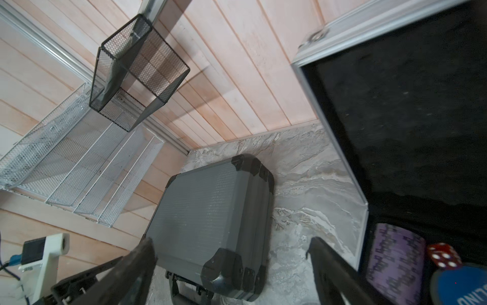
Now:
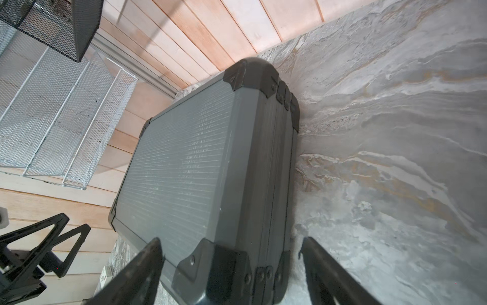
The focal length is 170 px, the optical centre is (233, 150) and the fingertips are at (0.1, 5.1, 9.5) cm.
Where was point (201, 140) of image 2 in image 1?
[217, 195]
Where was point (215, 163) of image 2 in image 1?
[226, 209]
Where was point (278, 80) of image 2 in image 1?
[260, 165]
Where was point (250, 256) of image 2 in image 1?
[242, 259]
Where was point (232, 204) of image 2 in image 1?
[234, 230]
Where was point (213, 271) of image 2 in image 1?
[225, 263]
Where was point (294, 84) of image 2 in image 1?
[273, 162]
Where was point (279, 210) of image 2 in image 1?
[259, 239]
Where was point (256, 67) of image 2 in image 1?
[248, 160]
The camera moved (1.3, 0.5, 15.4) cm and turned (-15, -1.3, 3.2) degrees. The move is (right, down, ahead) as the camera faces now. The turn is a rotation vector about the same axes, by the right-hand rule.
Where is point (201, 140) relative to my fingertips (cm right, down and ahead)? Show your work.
Same point in image 1: (217, 195)
Lens distortion: small, but non-square pixels can throw off triangulation
Depth by eye ≈ 17.8 cm
Right of the camera = (x − centre x) × depth / focal length = (201 − 233) × 17.8 / 170 = -3.4 cm
Down from the camera = (y − centre y) × depth / focal length = (140 − 150) × 17.8 / 170 = -1.0 cm
From the fingertips = (right, down, depth) − fingertips = (-3.4, -1.0, 17.8) − (0.1, 5.1, 9.5) = (-3.5, -6.1, 8.3) cm
Between the fingers? no
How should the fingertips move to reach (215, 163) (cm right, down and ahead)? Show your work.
Same point in image 1: (226, 209)
Lens distortion: small
With the camera's turn undone = (226, 209) rotated by (15, 1.3, -3.2) degrees = (232, 162)
Shift in x = 232 − 215 = 17 px
Pixels from centre = 232 − 233 = -1 px
Depth = (focal length × move right − pixels from centre × move ahead) / shift = (170 × 1.3 − (-1) × 15.4) / 17 = (221 − (-15.4)) / 17 = 236.4 / 17 = 13.9 cm
Right of the camera ≈ -1.5 cm
Down from the camera ≈ 0.9 cm
From the fingertips = (right, down, depth) − fingertips = (-1.5, 0.9, 13.9) − (0.1, 5.1, 9.5) = (-1.6, -4.2, 4.4) cm
Between the fingers? no
